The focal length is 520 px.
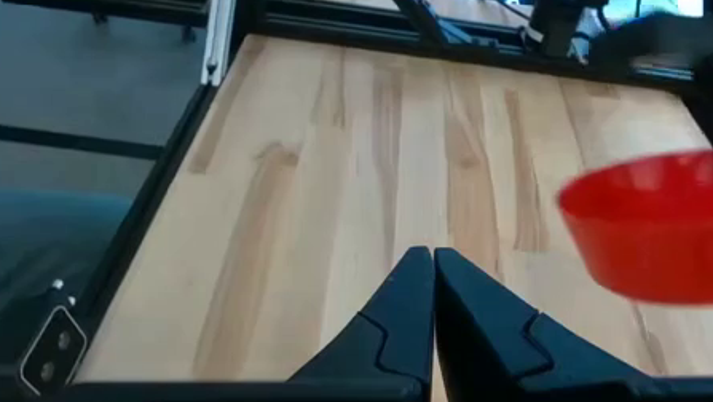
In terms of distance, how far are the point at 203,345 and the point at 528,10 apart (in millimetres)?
603

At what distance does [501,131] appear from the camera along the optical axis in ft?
1.725

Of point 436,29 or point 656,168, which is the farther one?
point 436,29

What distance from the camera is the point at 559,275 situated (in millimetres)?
401

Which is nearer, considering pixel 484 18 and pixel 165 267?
pixel 165 267

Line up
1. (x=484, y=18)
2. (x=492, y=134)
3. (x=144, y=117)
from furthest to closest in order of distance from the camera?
(x=144, y=117), (x=484, y=18), (x=492, y=134)

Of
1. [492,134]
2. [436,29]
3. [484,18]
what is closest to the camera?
[492,134]

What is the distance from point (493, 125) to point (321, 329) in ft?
0.968

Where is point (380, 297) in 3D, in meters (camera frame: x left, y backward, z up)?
(-0.004, -0.082, -0.015)

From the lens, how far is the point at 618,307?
384 millimetres

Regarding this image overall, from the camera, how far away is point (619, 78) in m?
0.606

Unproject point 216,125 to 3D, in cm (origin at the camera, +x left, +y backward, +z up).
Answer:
(13.1, -49.8, 7.2)

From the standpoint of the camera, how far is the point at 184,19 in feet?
2.038

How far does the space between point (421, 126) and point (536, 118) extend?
0.132m

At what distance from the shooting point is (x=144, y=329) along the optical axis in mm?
348

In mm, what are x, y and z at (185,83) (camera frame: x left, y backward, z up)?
(651, -2034, 452)

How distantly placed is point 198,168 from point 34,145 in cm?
158.0

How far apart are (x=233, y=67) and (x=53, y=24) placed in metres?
2.141

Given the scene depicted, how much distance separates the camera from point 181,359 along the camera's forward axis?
33.4 centimetres

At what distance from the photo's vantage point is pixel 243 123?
501 millimetres

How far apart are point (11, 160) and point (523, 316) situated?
6.420 ft

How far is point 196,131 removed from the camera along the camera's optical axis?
488 millimetres

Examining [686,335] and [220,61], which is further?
[220,61]
